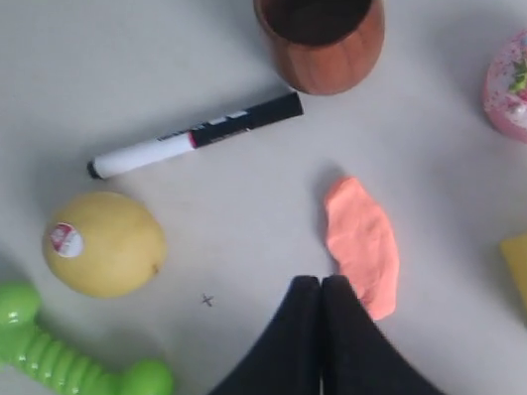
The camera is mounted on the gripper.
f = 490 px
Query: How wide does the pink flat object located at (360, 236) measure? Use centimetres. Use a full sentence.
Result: The pink flat object located at (360, 236) is roughly 3.8 centimetres across.
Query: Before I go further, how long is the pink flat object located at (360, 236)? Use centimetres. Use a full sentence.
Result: The length of the pink flat object located at (360, 236) is about 8.2 centimetres.
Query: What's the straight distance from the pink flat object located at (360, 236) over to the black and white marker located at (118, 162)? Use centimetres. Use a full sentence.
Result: The Euclidean distance from the pink flat object located at (360, 236) to the black and white marker located at (118, 162) measures 16.3 centimetres.
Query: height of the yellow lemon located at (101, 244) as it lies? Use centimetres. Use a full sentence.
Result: In this pose, the height of the yellow lemon located at (101, 244) is 5.9 centimetres.
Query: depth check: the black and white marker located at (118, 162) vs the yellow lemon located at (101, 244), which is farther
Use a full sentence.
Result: When the black and white marker located at (118, 162) and the yellow lemon located at (101, 244) are compared by camera distance, the farther is the black and white marker.
